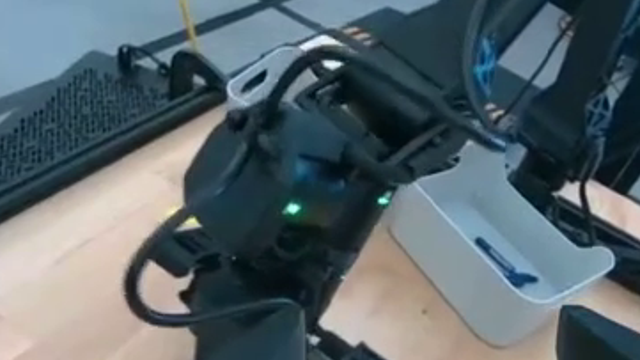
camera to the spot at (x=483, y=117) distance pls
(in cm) around 31.3 cm
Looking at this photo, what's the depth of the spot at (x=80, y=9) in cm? around 252.7 cm
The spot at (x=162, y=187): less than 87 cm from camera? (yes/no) yes
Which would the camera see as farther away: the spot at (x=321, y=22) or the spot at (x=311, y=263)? the spot at (x=321, y=22)
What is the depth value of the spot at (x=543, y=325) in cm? around 53.8 cm
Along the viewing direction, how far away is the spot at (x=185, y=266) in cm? around 37.9 cm
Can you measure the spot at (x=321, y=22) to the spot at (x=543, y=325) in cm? around 253.3 cm
